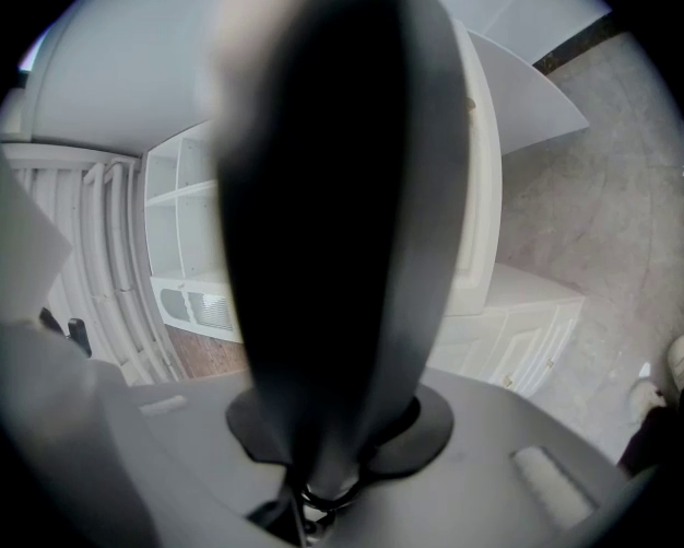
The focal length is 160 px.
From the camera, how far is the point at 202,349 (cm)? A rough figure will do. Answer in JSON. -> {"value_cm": 111}
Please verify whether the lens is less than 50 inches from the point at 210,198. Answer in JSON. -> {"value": true}
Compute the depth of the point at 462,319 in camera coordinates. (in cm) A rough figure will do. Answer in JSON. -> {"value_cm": 23}
